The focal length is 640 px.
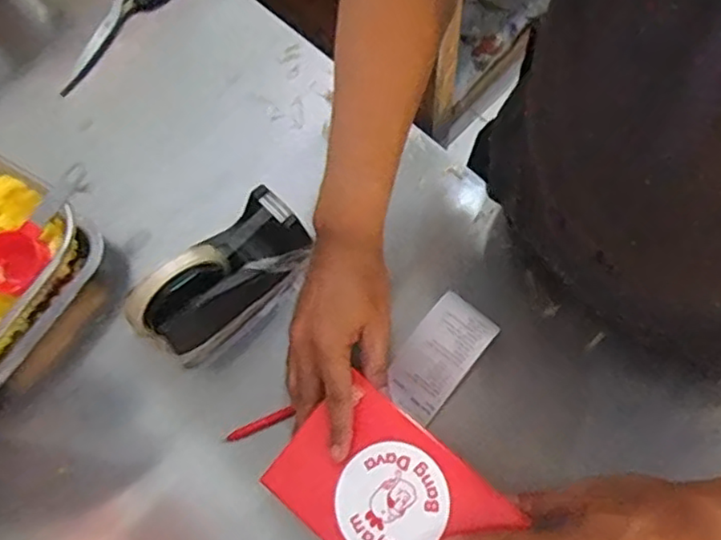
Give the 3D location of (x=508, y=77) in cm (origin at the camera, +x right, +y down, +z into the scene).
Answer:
(34.9, -44.8, 148.3)

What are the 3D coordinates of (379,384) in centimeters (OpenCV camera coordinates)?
(1.6, 9.0, 49.9)

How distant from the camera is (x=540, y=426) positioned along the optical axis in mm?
558

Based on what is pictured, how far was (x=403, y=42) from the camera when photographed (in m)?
0.424

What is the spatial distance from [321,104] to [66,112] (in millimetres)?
266

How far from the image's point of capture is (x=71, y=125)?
0.686 m

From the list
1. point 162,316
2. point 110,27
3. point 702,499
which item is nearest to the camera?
point 702,499

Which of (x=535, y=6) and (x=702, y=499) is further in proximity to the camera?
(x=535, y=6)

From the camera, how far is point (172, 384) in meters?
0.747

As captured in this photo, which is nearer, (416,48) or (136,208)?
(416,48)

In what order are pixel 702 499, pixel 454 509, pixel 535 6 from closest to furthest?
pixel 702 499 → pixel 454 509 → pixel 535 6

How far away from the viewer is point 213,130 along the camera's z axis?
2.205ft

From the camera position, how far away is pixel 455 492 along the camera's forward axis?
1.512ft

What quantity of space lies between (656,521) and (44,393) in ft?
1.802

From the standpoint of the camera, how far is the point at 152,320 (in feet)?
1.738

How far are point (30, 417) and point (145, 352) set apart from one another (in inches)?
4.85

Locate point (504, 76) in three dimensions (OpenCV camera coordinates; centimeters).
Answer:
(33.8, -45.0, 148.1)

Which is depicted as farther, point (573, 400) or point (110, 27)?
point (110, 27)

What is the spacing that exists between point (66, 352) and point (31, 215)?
14.1 cm

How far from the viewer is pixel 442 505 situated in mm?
459

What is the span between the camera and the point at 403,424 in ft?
1.596

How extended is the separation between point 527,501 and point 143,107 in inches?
21.10

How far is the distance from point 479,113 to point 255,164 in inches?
38.62
